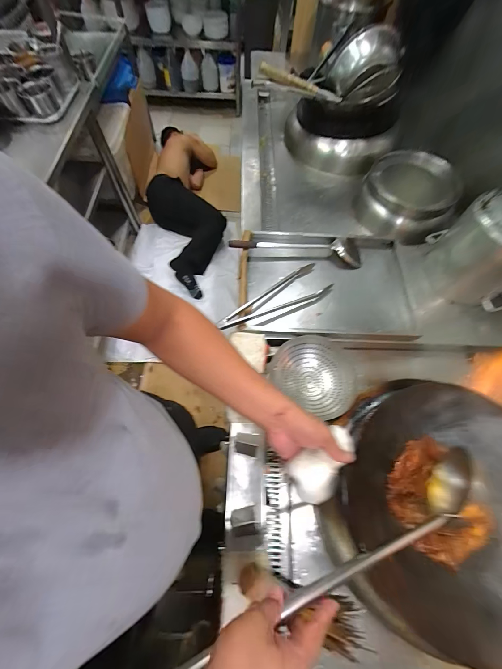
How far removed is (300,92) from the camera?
3.454 ft

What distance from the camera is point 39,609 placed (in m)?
0.192

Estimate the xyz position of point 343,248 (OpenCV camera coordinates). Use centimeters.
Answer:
(30.8, -28.6, 90.5)

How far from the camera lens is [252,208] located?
3.494 feet

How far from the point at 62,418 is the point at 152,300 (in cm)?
19.9

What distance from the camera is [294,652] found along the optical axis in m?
0.286

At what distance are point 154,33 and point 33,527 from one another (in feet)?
9.649

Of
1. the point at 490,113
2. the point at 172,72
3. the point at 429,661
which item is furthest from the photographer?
the point at 172,72

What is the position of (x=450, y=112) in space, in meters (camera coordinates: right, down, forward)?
(0.835, -0.930, 1.135)

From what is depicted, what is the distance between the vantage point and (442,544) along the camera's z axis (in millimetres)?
547

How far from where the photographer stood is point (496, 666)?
40.8 cm

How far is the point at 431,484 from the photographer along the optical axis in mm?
562

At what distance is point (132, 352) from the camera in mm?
1465

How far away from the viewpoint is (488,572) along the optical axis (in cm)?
51.7

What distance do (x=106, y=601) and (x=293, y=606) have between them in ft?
0.782

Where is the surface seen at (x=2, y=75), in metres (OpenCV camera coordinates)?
(-0.891, -0.927, 0.969)

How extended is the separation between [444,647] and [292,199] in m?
1.326

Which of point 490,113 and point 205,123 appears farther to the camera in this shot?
point 205,123

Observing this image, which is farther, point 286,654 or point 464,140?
point 464,140

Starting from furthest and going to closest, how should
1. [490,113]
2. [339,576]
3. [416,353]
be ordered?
[490,113]
[416,353]
[339,576]

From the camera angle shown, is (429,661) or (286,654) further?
(429,661)

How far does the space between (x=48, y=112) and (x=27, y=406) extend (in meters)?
1.371

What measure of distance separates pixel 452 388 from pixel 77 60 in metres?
1.957
